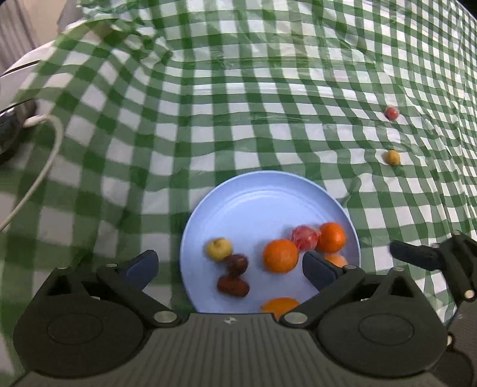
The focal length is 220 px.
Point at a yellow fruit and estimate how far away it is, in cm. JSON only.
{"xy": [218, 249], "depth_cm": 22.1}
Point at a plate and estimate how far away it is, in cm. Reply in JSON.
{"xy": [268, 190], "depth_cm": 26.9}
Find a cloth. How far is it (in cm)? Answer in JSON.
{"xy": [238, 89], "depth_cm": 37.9}
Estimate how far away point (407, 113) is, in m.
0.37
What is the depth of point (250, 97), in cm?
37.0
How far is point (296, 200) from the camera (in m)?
0.27
